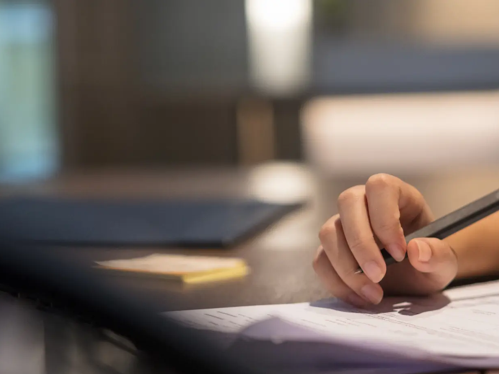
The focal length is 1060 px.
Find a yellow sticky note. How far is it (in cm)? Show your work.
Pixel: (182, 267)
Edge pixels: (96, 262), (248, 269)
Apparent size = √((248 − 96)² + (269 − 262)²) = 152 px
Real size ≈ 9.6 cm
Distance = focal length × real size ÷ apparent size = 1060 × 9.6 ÷ 152 = 66.9 cm
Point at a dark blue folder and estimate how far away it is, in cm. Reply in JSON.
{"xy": [132, 221], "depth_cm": 87.4}
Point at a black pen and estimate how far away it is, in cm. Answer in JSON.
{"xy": [487, 204], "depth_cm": 62.5}
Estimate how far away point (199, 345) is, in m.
0.382
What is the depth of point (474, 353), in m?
0.495
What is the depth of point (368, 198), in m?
0.617
